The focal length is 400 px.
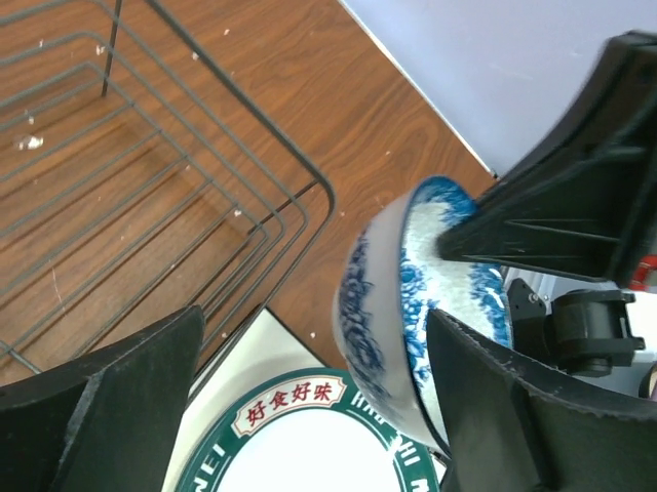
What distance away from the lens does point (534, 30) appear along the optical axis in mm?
536

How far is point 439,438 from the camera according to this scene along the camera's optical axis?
147 mm

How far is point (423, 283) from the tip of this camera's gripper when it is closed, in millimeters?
82

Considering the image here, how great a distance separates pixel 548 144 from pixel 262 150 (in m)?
0.300

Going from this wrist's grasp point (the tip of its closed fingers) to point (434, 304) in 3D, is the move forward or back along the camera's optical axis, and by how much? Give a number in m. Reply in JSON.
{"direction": "forward", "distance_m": 0.062}

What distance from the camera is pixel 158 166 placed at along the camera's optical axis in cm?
35.9

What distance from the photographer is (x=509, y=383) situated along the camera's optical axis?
0.081 metres

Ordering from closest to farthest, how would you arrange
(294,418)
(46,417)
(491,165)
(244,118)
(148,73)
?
(46,417) < (294,418) < (148,73) < (244,118) < (491,165)

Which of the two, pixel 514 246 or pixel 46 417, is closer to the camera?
pixel 46 417

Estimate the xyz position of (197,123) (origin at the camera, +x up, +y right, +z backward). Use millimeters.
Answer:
(124, -136, -394)

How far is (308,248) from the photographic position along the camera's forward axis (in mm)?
407

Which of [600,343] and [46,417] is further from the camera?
[600,343]

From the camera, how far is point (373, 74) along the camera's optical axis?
1.850ft

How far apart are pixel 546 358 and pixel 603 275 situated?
302mm

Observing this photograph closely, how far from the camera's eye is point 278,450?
0.884 ft

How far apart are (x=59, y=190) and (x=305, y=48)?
0.339 metres

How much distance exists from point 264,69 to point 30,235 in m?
0.297

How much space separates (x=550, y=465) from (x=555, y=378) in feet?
0.072

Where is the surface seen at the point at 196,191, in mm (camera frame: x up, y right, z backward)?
(52, -123, -354)

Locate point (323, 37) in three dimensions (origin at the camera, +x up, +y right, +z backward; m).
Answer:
(0.285, -0.015, -0.533)

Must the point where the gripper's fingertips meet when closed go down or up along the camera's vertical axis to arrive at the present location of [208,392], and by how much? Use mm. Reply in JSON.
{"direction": "down", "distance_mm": 69}

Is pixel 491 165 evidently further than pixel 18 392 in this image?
Yes

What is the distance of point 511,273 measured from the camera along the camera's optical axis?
1.891 ft

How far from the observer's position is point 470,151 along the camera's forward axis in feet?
2.079

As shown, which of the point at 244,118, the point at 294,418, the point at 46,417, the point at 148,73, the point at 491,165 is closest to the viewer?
the point at 46,417

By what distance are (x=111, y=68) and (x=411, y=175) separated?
0.360 m

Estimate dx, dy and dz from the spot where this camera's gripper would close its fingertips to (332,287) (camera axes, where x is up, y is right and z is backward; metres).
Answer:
(-0.015, 0.005, -0.268)
